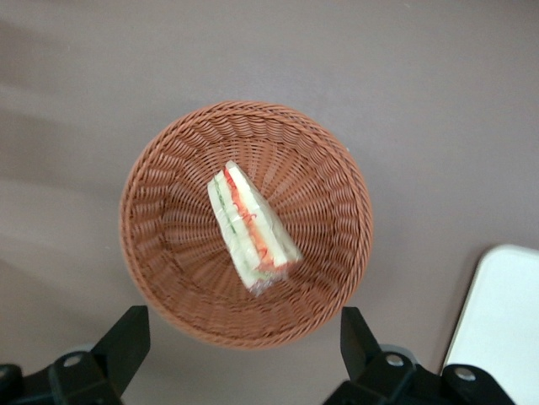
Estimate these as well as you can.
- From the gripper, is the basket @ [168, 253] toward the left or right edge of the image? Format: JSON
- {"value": "left"}
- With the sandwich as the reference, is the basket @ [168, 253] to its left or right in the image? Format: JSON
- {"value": "left"}
